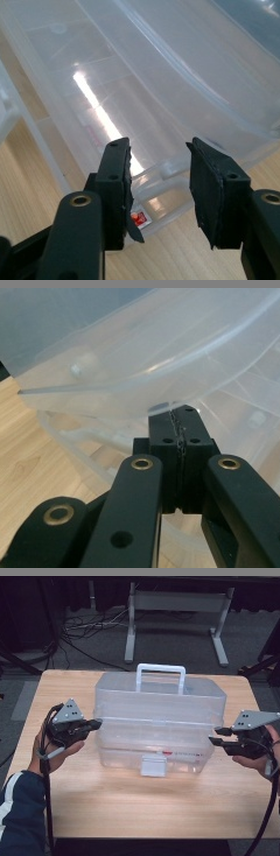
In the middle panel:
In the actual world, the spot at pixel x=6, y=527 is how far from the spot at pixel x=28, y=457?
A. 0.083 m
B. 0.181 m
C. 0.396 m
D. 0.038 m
A
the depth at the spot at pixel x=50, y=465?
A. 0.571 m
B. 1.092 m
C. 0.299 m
C
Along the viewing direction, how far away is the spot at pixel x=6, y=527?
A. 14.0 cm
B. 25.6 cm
B
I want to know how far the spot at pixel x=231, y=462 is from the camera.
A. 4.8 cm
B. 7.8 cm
B
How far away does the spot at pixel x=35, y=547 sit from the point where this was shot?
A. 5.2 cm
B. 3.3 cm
A
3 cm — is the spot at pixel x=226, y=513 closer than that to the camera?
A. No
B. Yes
A
